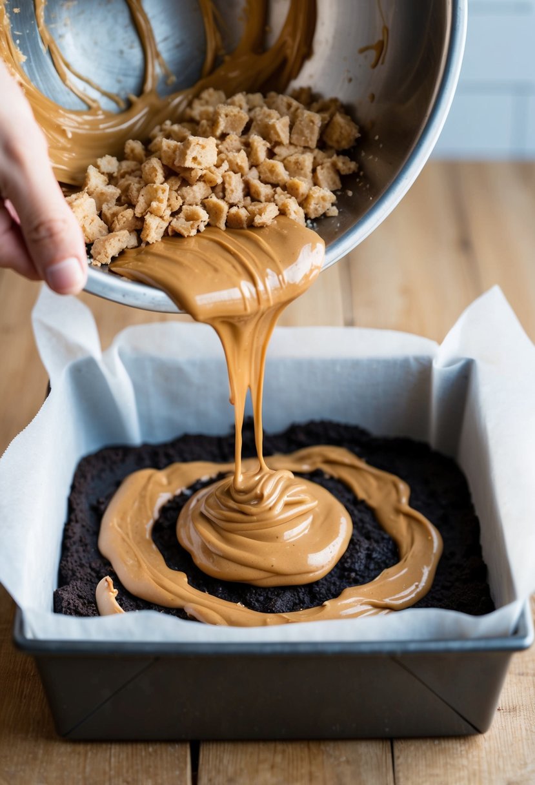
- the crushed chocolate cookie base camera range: 61.8 centimeters.
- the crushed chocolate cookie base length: 18.5 centimeters.
